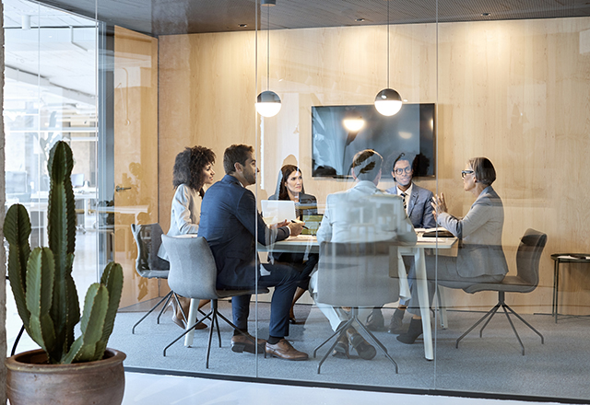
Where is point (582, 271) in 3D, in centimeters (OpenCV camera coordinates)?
(161, 39, 326)

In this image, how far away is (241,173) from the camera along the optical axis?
11.5 feet

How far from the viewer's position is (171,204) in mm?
3680

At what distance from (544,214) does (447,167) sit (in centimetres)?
60

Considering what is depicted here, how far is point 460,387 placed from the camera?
3295 millimetres

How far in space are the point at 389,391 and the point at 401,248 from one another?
84cm

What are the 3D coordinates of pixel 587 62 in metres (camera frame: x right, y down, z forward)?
(1.63, -0.78, 3.23)

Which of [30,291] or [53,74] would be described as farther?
[53,74]

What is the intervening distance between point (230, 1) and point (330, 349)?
7.23ft

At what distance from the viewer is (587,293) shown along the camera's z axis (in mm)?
3275

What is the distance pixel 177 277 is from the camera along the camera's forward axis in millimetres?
3633

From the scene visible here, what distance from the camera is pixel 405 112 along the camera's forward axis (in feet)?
10.8

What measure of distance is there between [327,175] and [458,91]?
88 centimetres

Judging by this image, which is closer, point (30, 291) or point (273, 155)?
point (30, 291)

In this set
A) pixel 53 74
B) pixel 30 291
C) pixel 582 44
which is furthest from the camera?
pixel 53 74

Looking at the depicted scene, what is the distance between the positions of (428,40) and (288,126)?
0.94 m

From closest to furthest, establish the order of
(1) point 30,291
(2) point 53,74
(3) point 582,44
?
1. (1) point 30,291
2. (3) point 582,44
3. (2) point 53,74

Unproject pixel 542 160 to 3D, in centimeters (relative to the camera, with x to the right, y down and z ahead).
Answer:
(139, -24, 326)

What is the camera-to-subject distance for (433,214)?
3.30m

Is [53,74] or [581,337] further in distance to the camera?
[53,74]

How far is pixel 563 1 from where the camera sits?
127 inches

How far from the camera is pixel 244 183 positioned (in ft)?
11.5

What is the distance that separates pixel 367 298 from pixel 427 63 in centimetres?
139
